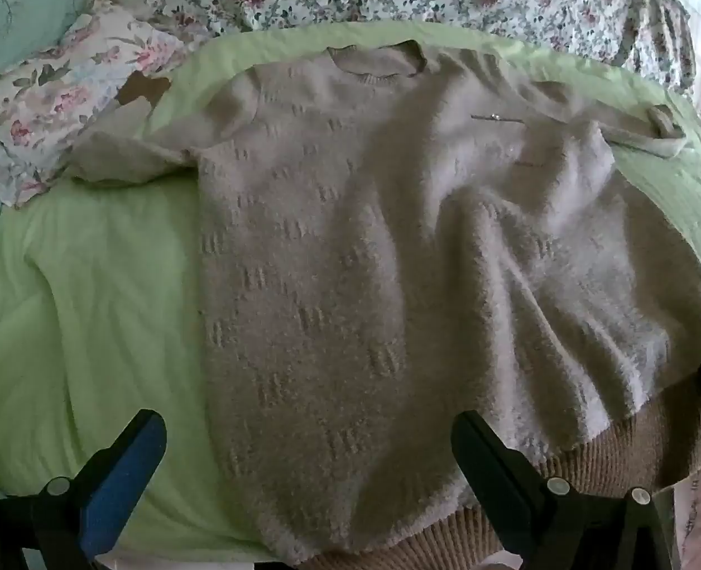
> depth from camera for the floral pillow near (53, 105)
0.302 meters or so.
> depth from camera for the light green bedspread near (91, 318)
0.221 meters or so.
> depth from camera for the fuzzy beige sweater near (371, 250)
0.229 meters or so.
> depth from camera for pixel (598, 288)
0.211 meters or so.
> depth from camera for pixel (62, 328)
0.215 meters or so.
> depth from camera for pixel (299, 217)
0.250 meters or so.
